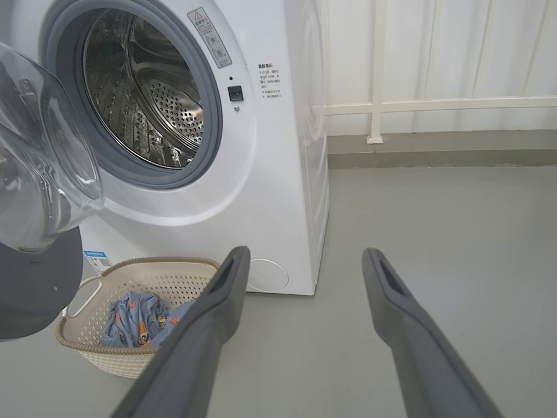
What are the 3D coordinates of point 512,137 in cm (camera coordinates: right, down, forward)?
(96.7, -29.8, 111.5)

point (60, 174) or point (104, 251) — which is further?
point (104, 251)

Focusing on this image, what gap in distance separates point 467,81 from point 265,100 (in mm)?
1042

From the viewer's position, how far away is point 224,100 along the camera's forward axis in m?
0.46

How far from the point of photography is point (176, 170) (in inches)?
23.61

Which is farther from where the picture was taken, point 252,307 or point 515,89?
point 515,89

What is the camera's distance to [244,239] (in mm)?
582

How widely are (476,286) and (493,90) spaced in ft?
2.84

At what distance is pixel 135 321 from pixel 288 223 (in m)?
0.37

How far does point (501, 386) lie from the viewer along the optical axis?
437 mm

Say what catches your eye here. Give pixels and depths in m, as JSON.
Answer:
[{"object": "steel drum", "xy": [147, 98], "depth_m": 0.749}, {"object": "white washing machine", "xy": [275, 192], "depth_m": 0.504}, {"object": "light-blue clothes", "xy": [138, 325], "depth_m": 0.593}, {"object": "white railing", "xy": [448, 105], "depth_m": 1.092}, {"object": "cream basket", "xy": [101, 357], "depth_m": 0.495}]

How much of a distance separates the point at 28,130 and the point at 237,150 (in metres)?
0.27

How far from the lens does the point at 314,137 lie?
0.58m

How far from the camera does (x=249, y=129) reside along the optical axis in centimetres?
47.0

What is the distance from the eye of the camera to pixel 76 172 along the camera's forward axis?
38.2 cm

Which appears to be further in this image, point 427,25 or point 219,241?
point 427,25

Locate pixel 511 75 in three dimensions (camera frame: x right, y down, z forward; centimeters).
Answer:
(87.7, -50.3, 100.5)

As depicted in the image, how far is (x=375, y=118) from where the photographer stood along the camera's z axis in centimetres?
118.0
